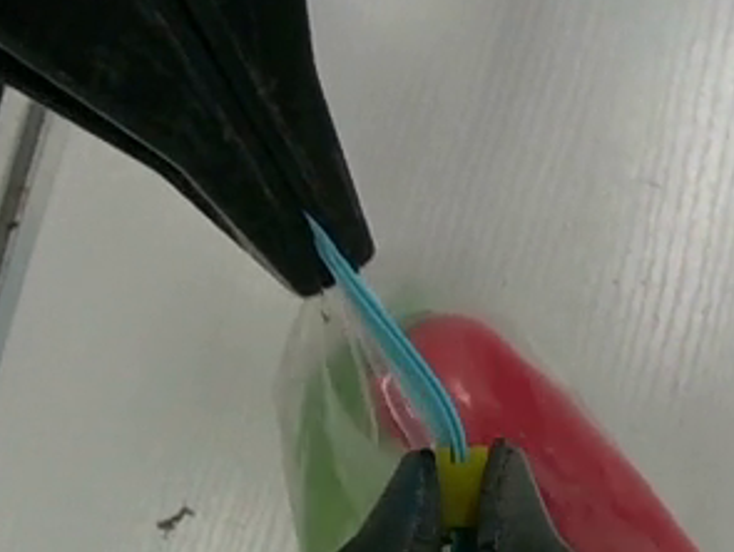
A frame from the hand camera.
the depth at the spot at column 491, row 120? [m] 0.312 m
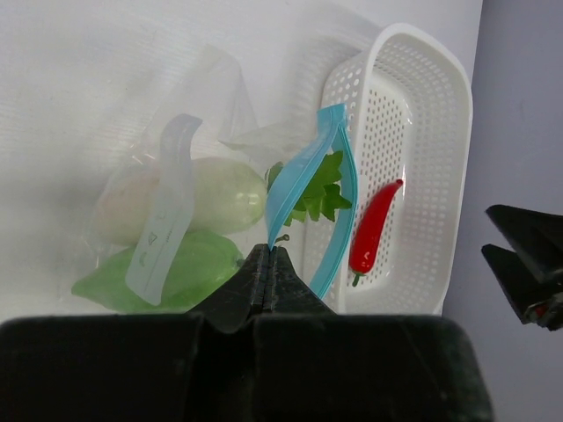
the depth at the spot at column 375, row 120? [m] 0.469 m
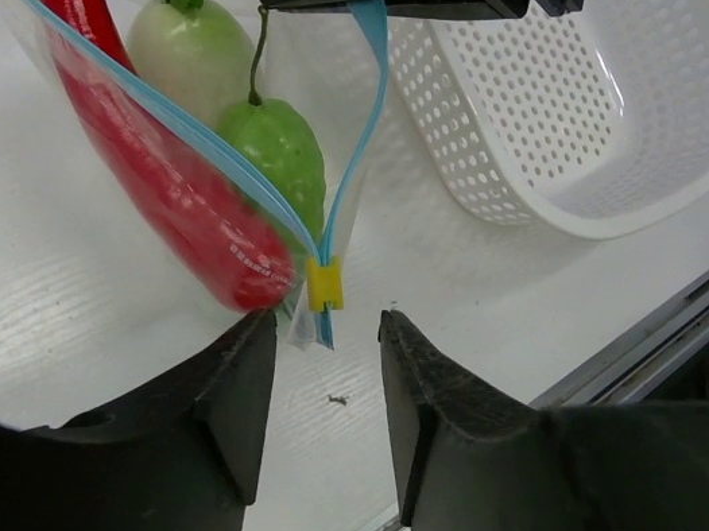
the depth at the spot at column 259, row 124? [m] 0.179 m
